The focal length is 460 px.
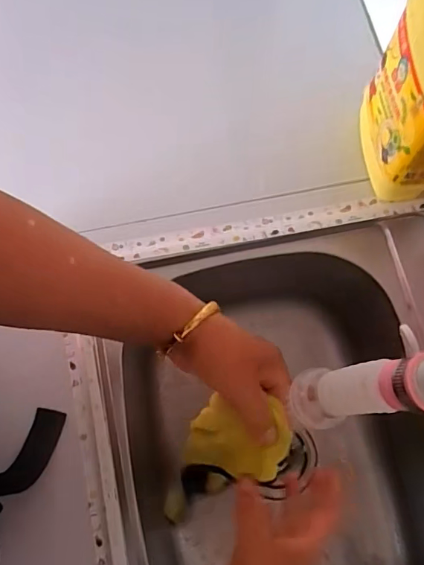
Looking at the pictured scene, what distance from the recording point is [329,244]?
0.530 meters

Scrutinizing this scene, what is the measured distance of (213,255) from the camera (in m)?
0.522

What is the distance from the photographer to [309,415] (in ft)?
0.997

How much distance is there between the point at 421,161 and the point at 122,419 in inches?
16.04

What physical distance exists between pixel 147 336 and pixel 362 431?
1.348 feet

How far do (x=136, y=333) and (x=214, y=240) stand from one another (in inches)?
8.79

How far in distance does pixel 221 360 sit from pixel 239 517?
0.124 metres

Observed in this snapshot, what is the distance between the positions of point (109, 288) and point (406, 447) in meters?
0.467

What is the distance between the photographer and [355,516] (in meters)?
0.588

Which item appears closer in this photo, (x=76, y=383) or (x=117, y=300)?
(x=117, y=300)

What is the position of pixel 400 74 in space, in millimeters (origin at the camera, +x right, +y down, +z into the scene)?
(180, -196, 456)

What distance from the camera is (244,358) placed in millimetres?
335

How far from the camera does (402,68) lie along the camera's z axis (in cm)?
45.5

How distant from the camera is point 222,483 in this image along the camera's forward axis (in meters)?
0.447

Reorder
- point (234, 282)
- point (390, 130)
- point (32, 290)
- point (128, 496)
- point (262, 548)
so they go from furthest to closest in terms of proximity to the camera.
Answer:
point (234, 282) > point (390, 130) > point (128, 496) > point (262, 548) > point (32, 290)

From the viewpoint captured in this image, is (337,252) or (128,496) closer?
(128,496)

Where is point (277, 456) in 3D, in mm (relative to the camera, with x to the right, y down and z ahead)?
(50, 137, 346)

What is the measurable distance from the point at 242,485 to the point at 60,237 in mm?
233

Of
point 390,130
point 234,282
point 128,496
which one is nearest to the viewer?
point 128,496

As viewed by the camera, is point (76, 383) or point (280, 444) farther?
point (76, 383)

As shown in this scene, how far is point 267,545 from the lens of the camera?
0.327m

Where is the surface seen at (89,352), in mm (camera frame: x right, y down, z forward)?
(-130, 76, 480)

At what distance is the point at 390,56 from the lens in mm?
478
